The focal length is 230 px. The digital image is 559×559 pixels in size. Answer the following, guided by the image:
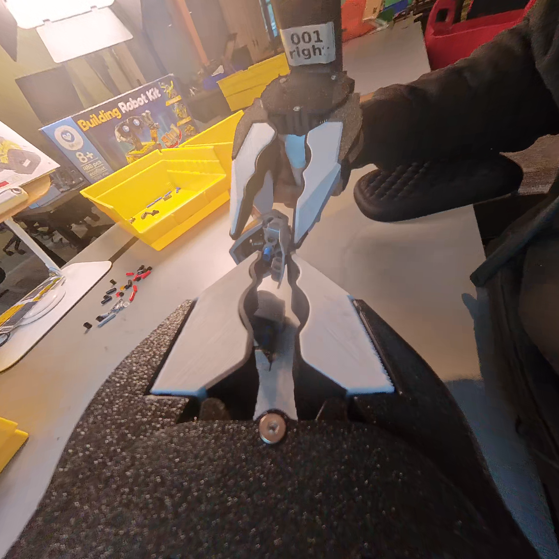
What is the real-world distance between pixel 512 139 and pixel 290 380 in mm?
376

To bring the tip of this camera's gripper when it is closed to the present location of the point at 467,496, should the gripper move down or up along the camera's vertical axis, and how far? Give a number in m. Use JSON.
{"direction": "down", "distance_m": 0.057}

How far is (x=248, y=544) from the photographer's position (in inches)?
1.48

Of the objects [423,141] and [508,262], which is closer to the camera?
[508,262]

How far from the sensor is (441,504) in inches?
1.65

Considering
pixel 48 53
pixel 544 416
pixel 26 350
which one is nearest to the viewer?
pixel 544 416

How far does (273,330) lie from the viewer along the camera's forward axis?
226mm

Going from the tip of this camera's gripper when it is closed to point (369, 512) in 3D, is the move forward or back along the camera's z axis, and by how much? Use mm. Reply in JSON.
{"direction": "back", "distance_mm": 112}

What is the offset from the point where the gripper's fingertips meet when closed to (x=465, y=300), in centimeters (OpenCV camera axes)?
(16.1, 3.2, 5.0)

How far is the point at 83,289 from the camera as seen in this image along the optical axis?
0.42 m

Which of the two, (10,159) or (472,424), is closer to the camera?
(472,424)

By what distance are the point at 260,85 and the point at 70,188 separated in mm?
1368

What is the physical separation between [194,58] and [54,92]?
0.36m

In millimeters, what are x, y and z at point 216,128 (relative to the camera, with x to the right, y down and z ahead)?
(-158, -381, 591)

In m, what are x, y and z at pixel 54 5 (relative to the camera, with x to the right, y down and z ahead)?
(-0.456, -0.557, 0.476)

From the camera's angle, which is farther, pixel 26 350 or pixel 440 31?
pixel 440 31

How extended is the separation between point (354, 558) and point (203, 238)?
43.4 centimetres

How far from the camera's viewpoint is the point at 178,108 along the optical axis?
616mm

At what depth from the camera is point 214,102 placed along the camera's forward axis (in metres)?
0.85

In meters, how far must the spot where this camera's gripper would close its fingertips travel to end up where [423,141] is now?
0.26

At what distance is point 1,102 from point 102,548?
1.00 meters

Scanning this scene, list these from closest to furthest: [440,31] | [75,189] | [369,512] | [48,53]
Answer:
1. [369,512]
2. [48,53]
3. [440,31]
4. [75,189]

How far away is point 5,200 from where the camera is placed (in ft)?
1.11

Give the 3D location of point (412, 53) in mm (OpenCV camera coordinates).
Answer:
(383, -649, 674)

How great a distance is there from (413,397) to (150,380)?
0.07m

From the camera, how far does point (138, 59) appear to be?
56.4cm

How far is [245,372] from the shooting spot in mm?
71
